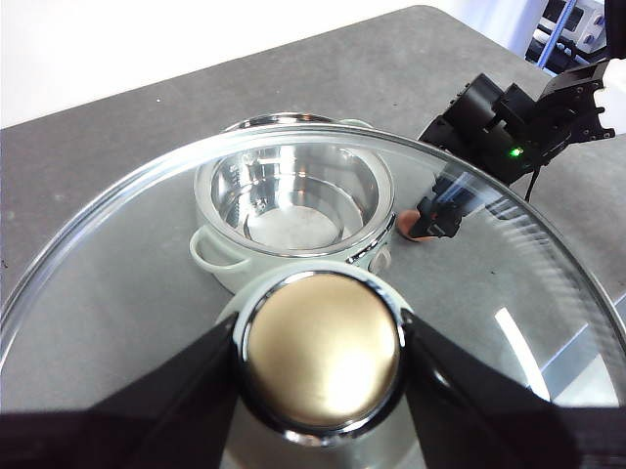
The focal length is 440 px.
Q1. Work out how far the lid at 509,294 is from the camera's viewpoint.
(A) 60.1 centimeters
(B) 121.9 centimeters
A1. (A)

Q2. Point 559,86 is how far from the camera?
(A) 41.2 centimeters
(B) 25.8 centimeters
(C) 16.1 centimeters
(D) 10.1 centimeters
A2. (A)

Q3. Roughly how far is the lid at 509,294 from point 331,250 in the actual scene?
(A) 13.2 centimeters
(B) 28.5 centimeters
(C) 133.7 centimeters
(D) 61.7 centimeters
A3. (B)

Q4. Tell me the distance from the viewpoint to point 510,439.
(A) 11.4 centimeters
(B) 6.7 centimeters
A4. (B)

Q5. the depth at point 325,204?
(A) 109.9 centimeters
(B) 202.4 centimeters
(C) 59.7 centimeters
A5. (C)

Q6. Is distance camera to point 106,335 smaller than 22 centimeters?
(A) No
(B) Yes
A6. (A)

